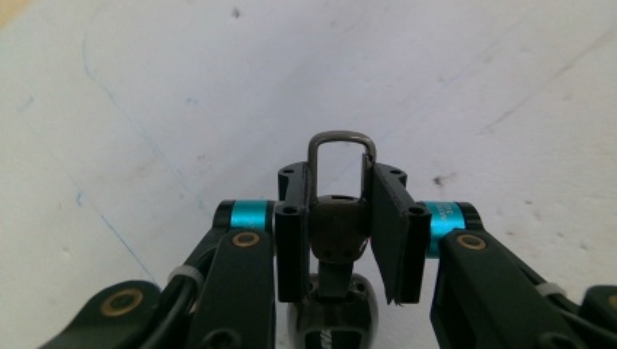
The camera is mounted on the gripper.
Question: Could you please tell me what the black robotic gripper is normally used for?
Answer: It is normally used for grasping and holding objects.

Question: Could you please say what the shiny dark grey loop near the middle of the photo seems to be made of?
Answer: It seems to be made of metal.

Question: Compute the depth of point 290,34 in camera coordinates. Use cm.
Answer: 19.0

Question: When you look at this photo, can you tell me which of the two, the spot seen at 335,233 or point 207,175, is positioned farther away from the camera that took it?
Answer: point 207,175

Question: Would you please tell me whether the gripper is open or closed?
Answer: Partly closed, around an object.

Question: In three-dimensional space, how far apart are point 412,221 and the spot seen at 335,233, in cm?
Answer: 2.7

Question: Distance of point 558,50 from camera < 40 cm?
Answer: Yes.

